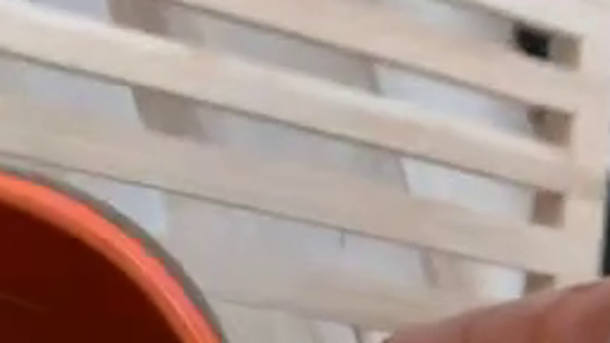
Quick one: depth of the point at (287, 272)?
Maybe 8.4 in.
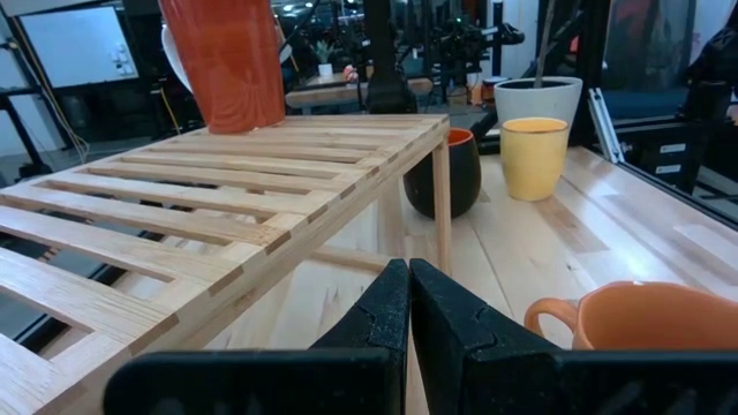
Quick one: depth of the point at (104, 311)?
Maybe 4.2 in.
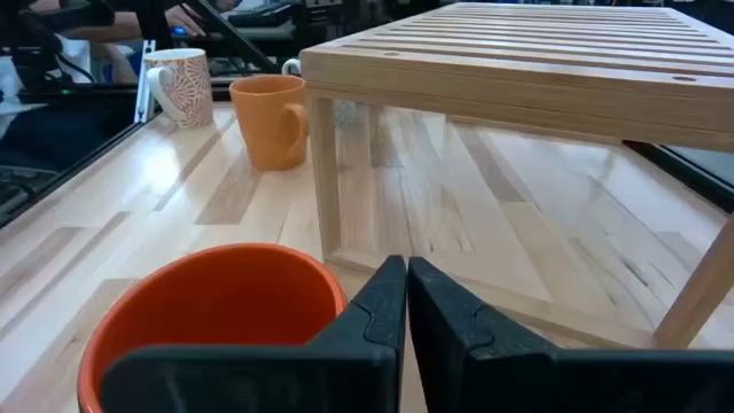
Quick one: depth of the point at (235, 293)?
Maybe 6.9 in.
